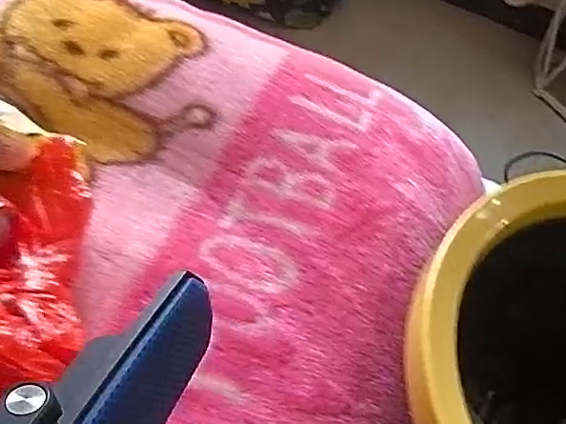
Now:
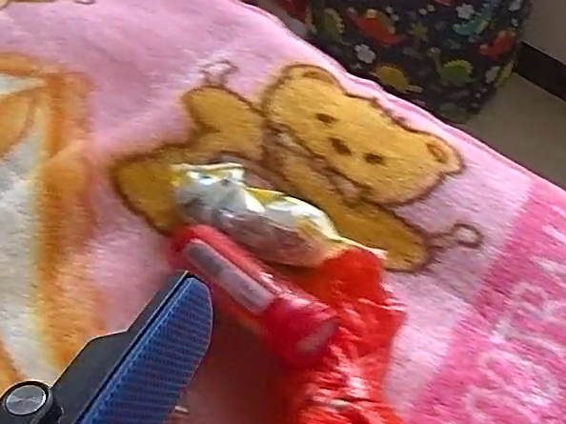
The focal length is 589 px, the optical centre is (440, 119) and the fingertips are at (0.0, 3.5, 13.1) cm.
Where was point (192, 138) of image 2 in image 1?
out of view
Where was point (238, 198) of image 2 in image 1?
out of view
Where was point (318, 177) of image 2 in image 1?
[47, 81]
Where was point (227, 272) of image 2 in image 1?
out of view
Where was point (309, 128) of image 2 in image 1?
[44, 35]
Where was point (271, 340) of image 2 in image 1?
out of view
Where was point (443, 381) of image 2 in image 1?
[155, 273]
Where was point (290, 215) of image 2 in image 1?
out of view
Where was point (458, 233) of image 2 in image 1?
[190, 115]
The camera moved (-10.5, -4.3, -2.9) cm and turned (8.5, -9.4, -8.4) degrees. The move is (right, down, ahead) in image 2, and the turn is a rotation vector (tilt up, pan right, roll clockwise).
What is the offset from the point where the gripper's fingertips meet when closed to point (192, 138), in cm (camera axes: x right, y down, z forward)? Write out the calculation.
Same point in image 1: out of view, so can't triangulate
Depth by eye ≈ 33.7 cm
Right of the camera ≈ -15.2 cm
Down from the camera ≈ 1.2 cm
Offset = (right, down, depth) − fingertips = (-15.2, 1.2, 33.7) − (0.0, 3.5, 13.1) = (-15.2, -2.3, 20.6) cm
Between the fingers? no
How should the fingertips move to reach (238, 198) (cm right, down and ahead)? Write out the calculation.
Same point in image 1: out of view, so can't triangulate
Depth by eye ≈ 29.3 cm
Right of the camera ≈ -10.6 cm
Down from the camera ≈ 4.2 cm
Offset = (right, down, depth) − fingertips = (-10.6, 4.2, 29.3) − (0.0, 3.5, 13.1) = (-10.6, 0.7, 16.2) cm
Between the fingers? no
